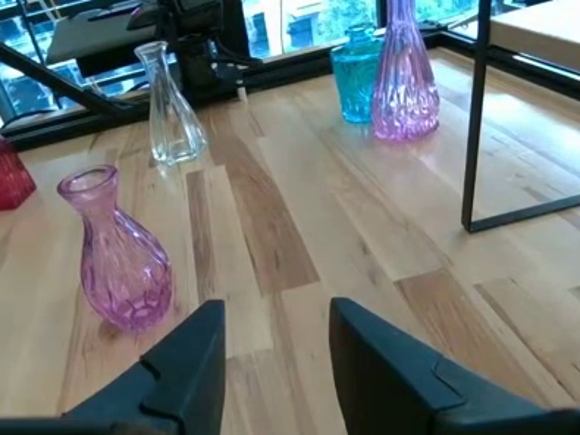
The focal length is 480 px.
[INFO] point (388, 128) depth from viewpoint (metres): 0.502
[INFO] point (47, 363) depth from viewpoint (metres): 0.305
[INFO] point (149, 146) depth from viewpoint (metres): 0.611
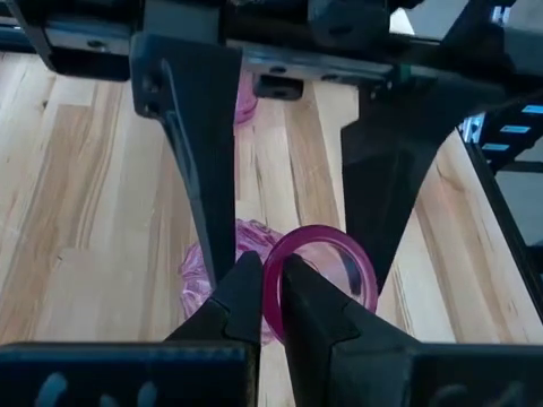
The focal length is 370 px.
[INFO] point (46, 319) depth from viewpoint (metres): 0.272
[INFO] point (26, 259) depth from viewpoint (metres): 0.292
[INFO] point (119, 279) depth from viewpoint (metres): 0.301
